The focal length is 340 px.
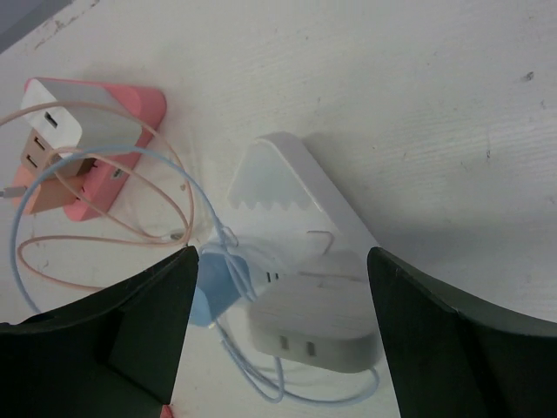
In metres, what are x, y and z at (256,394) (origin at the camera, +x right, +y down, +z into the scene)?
(-0.024, 0.145, 0.276)

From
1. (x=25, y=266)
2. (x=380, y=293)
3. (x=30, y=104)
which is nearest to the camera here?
(x=380, y=293)

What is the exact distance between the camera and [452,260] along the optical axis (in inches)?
7.71

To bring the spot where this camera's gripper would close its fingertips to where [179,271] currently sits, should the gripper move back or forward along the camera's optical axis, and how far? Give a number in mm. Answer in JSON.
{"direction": "back", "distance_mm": 26}

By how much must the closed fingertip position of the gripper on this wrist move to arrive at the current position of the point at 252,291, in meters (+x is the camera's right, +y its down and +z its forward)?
(-0.020, 0.032, 0.072)

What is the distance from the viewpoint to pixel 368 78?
8.21 inches

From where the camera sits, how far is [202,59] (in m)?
0.269

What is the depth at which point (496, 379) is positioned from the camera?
60 millimetres

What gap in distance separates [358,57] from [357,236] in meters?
0.111

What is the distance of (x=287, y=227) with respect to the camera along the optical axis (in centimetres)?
20.2

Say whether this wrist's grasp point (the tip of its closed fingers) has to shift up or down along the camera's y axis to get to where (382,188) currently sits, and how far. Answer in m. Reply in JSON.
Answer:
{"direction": "up", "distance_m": 0.034}

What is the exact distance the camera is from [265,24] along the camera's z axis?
0.784 ft

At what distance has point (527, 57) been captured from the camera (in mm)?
170

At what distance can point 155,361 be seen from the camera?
0.330 feet

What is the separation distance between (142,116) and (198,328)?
0.185 meters

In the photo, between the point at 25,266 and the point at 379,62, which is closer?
the point at 379,62

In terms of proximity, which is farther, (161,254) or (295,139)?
(161,254)

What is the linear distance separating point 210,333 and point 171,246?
0.083 meters

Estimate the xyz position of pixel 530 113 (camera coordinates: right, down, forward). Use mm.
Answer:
(124, -51, 171)

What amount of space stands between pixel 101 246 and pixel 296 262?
0.253 m

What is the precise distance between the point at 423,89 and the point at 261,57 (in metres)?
0.115

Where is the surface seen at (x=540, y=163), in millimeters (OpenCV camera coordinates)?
(130, -26, 171)

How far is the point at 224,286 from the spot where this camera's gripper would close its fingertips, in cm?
7.7

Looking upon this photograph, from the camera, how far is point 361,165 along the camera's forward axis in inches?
8.50

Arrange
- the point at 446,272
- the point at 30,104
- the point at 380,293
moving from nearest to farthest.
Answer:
the point at 380,293 → the point at 446,272 → the point at 30,104

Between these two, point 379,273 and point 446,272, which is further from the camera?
point 446,272

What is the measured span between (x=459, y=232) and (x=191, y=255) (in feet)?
0.480
